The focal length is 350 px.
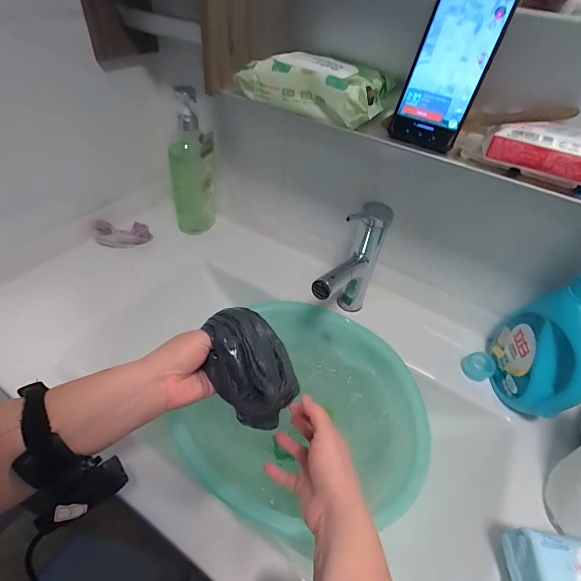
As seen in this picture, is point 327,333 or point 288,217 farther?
point 288,217

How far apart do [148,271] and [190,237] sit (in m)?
0.115

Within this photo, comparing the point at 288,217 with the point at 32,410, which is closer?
the point at 32,410

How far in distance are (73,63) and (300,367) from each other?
0.608 m

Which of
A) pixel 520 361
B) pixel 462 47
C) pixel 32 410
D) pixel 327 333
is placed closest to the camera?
pixel 32 410

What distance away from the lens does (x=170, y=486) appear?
0.419 meters

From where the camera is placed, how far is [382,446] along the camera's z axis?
532 mm

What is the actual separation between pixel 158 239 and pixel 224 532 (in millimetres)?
562

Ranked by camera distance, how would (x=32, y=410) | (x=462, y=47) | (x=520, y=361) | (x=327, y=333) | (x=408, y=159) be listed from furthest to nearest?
(x=327, y=333) → (x=408, y=159) → (x=520, y=361) → (x=462, y=47) → (x=32, y=410)

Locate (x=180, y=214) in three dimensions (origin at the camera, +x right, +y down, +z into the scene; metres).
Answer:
(-0.247, -0.171, 0.794)

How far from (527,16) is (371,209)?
261 millimetres

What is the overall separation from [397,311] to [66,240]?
65.2 centimetres

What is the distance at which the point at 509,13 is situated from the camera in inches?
13.97

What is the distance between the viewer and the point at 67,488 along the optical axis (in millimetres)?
305

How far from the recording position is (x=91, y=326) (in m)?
0.652

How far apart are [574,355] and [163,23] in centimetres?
72.7

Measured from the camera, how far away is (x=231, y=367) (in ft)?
1.232

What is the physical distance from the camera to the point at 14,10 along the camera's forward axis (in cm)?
43.5

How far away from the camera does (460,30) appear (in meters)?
0.375

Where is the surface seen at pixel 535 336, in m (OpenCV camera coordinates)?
(0.336, 0.063, 0.484)

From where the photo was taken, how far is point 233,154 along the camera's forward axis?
2.274ft

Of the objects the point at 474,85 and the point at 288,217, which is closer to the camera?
the point at 474,85

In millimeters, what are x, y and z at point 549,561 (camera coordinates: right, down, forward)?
(247, 258, 337)
